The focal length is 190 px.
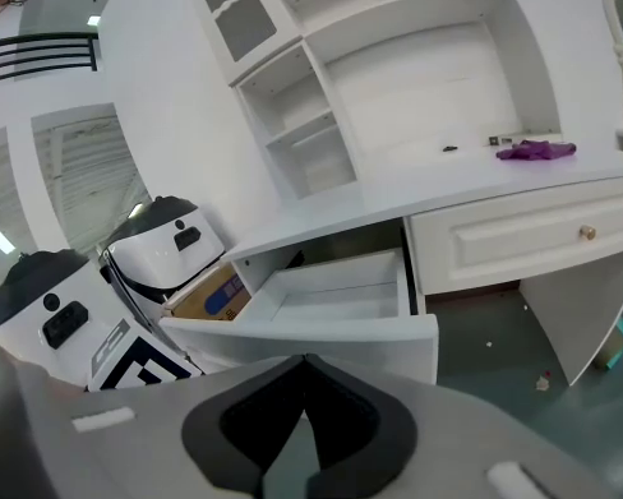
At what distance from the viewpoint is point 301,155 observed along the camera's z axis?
827mm

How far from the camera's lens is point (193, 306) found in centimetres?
56.1

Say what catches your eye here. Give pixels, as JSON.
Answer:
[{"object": "open drawer", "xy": [340, 290]}, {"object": "brass knob", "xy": [589, 234]}]

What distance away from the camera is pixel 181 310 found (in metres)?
0.526

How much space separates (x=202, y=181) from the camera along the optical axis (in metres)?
1.074

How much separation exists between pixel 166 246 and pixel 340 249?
2.690 ft

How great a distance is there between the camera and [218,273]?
2.205ft

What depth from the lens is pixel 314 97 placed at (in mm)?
694

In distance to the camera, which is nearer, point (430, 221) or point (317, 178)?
point (430, 221)

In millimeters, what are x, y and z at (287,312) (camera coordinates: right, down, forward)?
(-60, 158, 468)

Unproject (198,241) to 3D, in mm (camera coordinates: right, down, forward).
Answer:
(-591, -46, 926)

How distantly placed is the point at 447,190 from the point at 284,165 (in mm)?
608

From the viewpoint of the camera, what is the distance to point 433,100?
54.9 centimetres

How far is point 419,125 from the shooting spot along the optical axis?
2.003 feet

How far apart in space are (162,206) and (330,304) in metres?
0.923

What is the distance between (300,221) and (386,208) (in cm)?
19.1

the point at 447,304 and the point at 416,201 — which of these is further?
the point at 447,304

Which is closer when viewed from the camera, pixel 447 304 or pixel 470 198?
pixel 470 198
